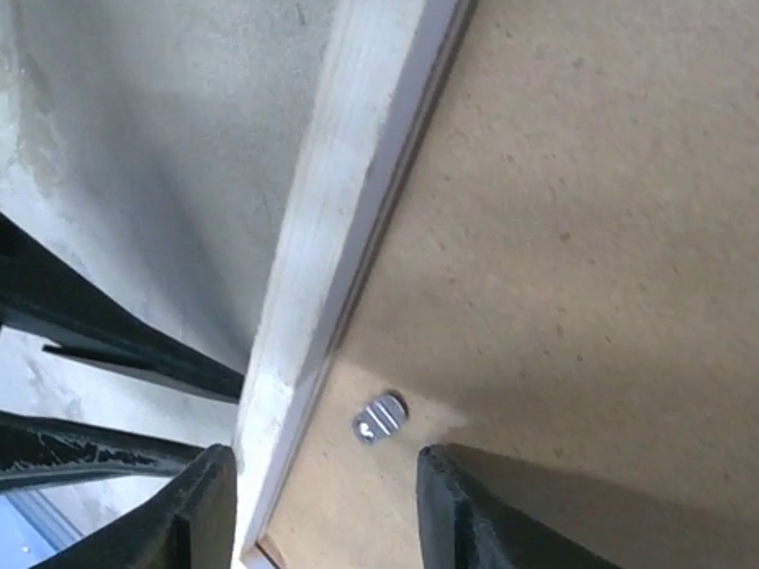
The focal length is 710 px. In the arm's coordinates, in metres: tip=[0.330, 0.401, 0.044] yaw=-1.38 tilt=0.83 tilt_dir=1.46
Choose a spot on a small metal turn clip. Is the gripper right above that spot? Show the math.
Small metal turn clip: pixel (380, 419)
Where the gripper would land: (390, 416)
Error right in the picture ≈ -0.003 m
Error up in the picture ≈ -0.004 m
Picture right, in the arm's axes = (cos(yaw), sin(yaw)) = (cos(-1.38), sin(-1.38)) = (0.190, -0.982)
Picture up, in the arm's axes = (-sin(yaw), cos(yaw)) = (0.982, 0.190)
Move = error right × picture right + error up × picture up = -0.003 × (0.190, -0.982) + (-0.004) × (0.982, 0.190) = (-0.004, 0.002) m
Target = tip + move = (0.330, 0.401) + (-0.004, 0.002) = (0.326, 0.403) m
Distance to move = √((-0.004)² + 0.002²) = 0.004 m
Lined up (within 0.02 m)? 0.004 < 0.02, so yes
